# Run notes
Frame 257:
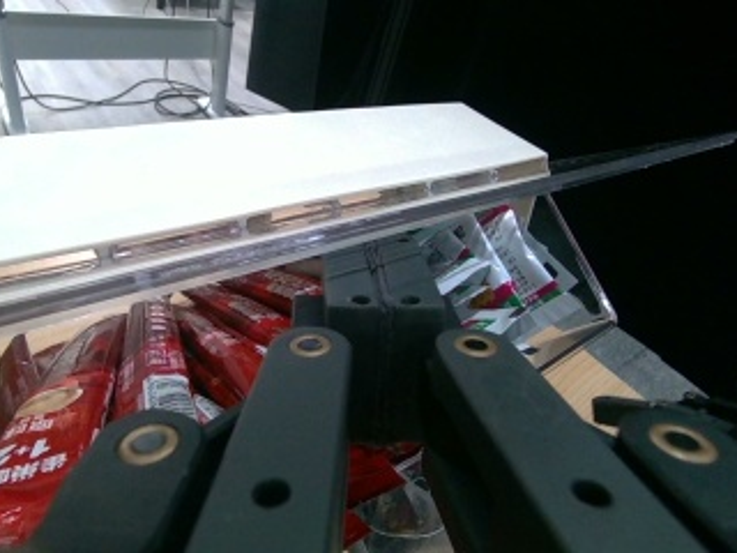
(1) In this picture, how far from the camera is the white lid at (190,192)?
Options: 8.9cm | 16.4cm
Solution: 16.4cm
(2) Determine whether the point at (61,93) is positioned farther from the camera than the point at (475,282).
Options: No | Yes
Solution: Yes
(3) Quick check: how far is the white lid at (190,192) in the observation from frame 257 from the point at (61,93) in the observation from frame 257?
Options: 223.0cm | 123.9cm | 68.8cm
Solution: 223.0cm
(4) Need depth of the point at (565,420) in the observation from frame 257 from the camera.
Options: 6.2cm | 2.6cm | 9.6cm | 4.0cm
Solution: 6.2cm
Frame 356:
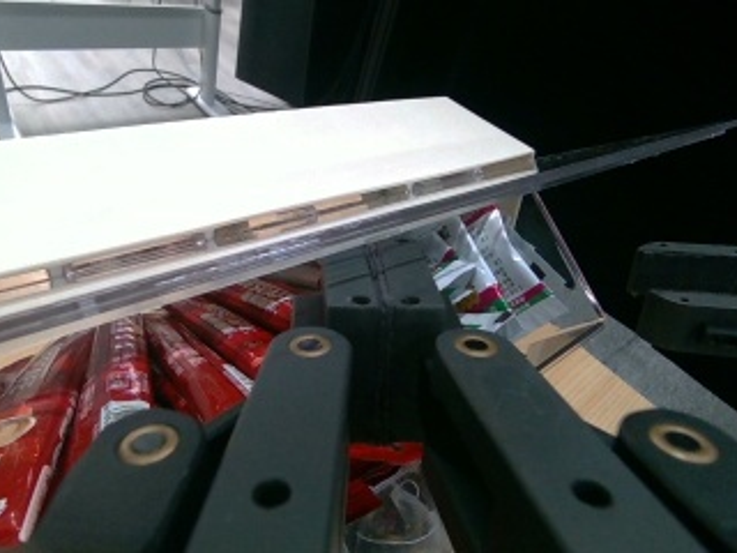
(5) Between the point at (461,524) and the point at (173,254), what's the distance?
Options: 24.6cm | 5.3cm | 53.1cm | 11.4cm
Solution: 11.4cm
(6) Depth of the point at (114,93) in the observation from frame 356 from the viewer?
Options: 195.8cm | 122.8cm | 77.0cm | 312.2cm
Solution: 195.8cm
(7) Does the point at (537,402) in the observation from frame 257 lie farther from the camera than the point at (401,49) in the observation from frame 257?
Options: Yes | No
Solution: No
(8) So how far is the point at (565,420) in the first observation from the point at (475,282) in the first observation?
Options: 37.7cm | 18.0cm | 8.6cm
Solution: 18.0cm
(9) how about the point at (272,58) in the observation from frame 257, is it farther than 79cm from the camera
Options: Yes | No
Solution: Yes
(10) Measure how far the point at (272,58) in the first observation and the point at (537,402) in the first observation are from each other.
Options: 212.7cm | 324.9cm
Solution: 212.7cm
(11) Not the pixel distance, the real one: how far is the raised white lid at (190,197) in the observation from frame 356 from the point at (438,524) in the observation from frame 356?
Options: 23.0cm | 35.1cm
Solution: 23.0cm
